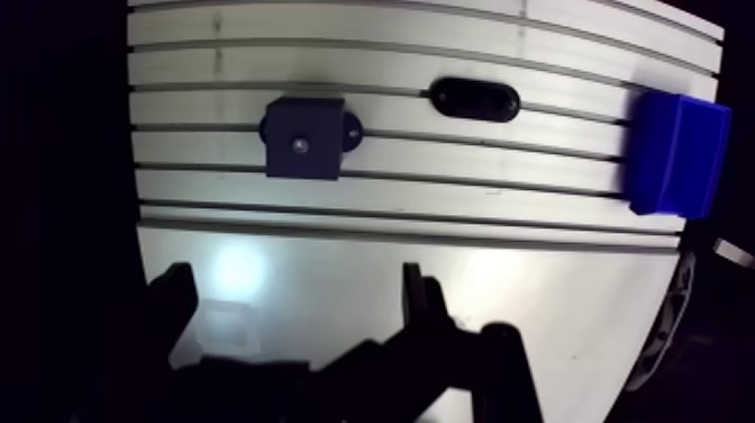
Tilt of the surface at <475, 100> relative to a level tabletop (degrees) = 20
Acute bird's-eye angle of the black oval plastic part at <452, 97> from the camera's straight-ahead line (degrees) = 85
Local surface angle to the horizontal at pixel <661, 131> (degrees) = 86
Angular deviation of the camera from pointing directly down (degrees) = 20
